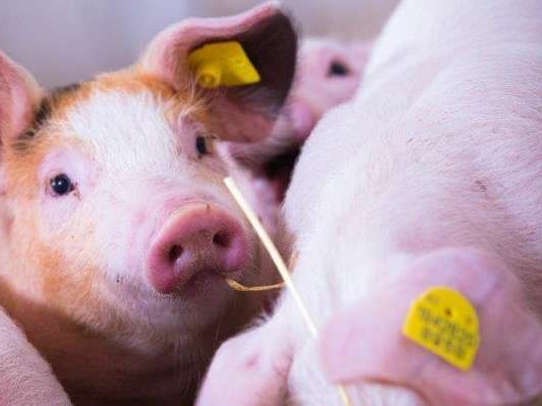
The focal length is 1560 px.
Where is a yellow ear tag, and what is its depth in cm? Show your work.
Pixel: (444, 325)
Edges: (419, 297), (473, 360)
Size in pixels = sqrt((473 - 419)^2 + (360 - 297)^2) = 83 px
Physical size: about 3.9 cm
Depth = focal length * physical size / size in pixels = 1560 * 3.9 / 83 = 73.3 cm
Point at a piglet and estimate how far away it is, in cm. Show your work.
Pixel: (296, 123)
Edges: (249, 199), (346, 42)
Size in pixels = sqrt((346 - 249)^2 + (199 - 42)^2) = 185 px
Physical size: about 14.2 cm
Depth = focal length * physical size / size in pixels = 1560 * 14.2 / 185 = 119.7 cm
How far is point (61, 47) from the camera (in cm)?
160.8
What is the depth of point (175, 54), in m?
1.016
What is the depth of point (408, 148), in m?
0.853
